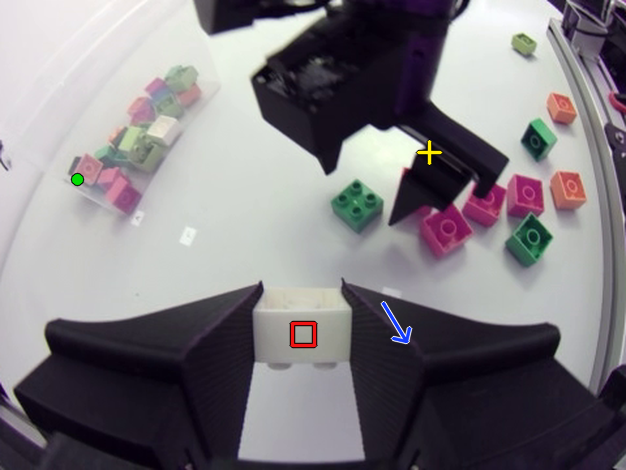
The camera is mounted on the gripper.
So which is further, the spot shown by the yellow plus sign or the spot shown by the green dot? That's the spot shown by the green dot.
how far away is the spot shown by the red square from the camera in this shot About 9.2cm.
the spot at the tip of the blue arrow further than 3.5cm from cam Yes
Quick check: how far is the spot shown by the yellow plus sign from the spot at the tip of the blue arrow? My estimate is 12.8cm.
